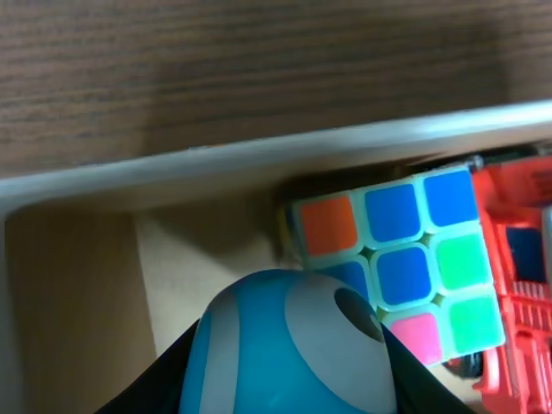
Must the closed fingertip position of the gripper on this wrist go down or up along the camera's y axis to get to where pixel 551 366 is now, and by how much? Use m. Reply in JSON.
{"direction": "down", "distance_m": 0.020}

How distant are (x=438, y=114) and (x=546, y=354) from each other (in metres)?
0.11

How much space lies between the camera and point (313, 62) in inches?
6.54

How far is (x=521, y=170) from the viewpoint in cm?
12.6

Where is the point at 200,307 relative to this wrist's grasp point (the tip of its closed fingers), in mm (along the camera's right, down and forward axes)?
(-33, 8, 62)

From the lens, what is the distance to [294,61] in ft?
0.54

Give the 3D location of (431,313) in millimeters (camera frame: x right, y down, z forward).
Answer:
(46, 31, 109)

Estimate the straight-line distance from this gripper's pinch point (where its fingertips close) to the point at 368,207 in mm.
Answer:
45

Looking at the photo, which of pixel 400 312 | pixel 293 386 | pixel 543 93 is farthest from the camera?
pixel 543 93

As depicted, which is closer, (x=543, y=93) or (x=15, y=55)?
(x=15, y=55)

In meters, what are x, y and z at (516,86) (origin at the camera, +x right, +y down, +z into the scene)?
(0.117, -0.058, 0.178)

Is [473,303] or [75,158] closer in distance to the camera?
[473,303]

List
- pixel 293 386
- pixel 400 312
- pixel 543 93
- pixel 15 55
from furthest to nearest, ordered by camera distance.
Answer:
pixel 543 93 > pixel 15 55 > pixel 400 312 > pixel 293 386

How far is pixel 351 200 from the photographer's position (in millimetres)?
108

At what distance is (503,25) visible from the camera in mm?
177

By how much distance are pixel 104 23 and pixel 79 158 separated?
0.06 metres

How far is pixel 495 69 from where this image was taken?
176 mm

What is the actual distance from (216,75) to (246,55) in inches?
0.62

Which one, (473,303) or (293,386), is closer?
(293,386)

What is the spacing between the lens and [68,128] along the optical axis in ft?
0.50

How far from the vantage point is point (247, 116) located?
0.16 meters

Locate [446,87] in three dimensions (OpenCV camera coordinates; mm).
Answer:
(80, -56, 173)

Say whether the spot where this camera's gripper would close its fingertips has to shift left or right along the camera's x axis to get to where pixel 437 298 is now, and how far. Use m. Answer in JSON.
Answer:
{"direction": "right", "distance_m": 0.047}

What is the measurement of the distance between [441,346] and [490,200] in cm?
5.3

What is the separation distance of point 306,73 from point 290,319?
0.12m

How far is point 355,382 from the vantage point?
0.210 feet

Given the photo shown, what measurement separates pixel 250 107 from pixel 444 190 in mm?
89
